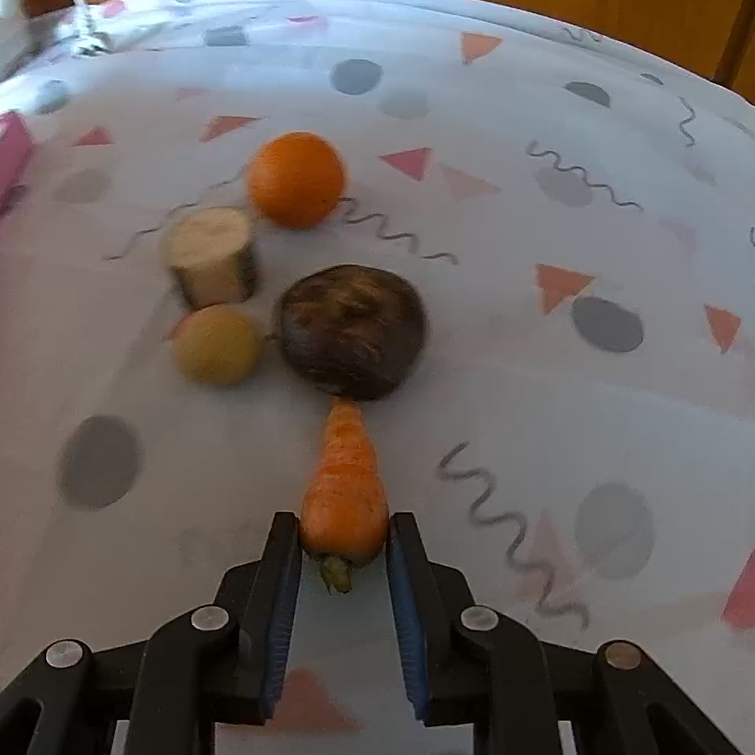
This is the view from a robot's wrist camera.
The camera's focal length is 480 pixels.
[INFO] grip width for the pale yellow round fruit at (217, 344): 0.030 metres
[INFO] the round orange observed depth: 0.163 metres
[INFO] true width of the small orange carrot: 0.019 metres
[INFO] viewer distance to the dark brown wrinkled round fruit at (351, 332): 0.136 metres
